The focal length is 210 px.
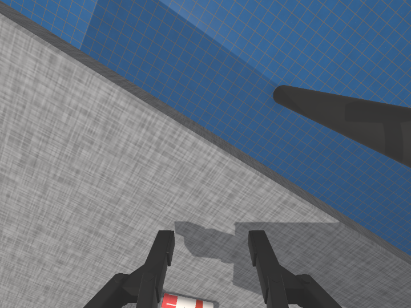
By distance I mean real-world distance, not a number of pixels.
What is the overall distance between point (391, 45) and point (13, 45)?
1299 mm

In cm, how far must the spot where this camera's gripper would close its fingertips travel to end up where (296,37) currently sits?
104.9

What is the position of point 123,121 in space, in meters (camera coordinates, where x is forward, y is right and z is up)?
(0.131, -0.051, 0.020)

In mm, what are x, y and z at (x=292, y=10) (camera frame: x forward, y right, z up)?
(893, 371, 610)

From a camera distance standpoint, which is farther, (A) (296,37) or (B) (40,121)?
(A) (296,37)

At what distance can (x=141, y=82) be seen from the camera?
1020mm

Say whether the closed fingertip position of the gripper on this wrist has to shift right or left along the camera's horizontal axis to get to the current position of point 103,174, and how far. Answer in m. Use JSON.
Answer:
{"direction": "left", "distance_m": 0.074}

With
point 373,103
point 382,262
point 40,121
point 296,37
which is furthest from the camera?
point 296,37

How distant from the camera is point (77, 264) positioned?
0.579ft

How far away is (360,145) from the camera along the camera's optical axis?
3.600 ft

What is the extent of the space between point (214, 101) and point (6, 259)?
95.5cm

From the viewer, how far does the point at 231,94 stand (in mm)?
1026

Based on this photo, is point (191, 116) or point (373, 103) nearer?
point (373, 103)

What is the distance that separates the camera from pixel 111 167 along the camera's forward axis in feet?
0.467

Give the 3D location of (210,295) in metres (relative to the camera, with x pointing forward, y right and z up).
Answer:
(0.185, 0.004, -0.124)

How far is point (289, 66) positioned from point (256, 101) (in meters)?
0.209

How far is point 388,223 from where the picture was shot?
4.161 feet

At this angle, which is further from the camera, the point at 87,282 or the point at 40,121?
the point at 87,282

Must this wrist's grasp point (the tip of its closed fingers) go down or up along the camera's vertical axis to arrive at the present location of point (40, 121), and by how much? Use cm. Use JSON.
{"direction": "up", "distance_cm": 7.7}

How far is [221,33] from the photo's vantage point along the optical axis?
93.4 cm

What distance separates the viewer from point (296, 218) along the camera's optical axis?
153mm

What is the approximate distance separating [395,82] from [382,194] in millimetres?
613

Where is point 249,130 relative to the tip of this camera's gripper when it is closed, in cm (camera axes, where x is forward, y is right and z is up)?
(94.4, 22.1, 17.9)

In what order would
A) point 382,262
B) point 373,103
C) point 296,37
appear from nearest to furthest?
1. point 382,262
2. point 373,103
3. point 296,37

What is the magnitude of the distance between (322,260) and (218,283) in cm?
8.6

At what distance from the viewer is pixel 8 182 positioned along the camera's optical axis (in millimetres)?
150

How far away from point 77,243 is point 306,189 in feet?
4.072
